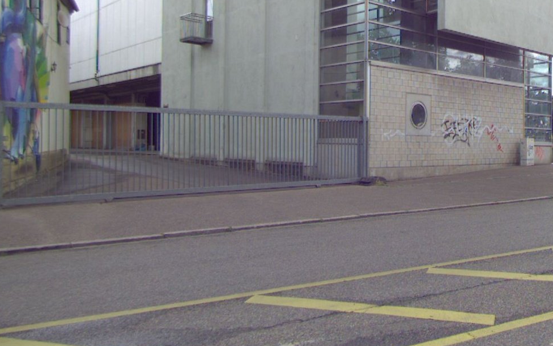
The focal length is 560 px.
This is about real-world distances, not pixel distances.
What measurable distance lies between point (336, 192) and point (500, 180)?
5.58 meters

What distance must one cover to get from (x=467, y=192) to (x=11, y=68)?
1187cm

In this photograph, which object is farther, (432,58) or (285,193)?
(432,58)

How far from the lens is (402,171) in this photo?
1841cm

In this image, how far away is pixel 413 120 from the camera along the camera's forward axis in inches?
740

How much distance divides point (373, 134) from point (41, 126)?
10874mm

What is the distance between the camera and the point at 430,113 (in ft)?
62.9

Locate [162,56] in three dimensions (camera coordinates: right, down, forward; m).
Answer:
(-5.44, -5.52, 28.29)

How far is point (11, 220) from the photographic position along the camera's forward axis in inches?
396

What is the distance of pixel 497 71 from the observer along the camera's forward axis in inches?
853

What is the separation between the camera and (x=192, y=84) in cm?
2610

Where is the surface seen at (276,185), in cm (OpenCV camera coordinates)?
(4, 31, 1550)

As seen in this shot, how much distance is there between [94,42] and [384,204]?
110 ft

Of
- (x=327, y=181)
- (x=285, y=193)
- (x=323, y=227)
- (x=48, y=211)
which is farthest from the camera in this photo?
(x=327, y=181)

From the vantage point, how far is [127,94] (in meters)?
43.7

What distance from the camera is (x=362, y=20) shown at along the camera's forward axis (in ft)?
56.0

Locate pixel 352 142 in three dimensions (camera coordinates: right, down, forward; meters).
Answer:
(2.44, -0.93, 17.62)

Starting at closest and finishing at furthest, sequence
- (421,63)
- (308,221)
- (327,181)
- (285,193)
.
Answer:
(308,221)
(285,193)
(327,181)
(421,63)

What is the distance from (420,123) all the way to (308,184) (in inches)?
220

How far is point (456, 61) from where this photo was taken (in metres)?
19.8

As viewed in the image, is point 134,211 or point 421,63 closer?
point 134,211

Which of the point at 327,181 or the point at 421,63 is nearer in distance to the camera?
the point at 327,181

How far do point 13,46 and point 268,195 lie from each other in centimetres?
776
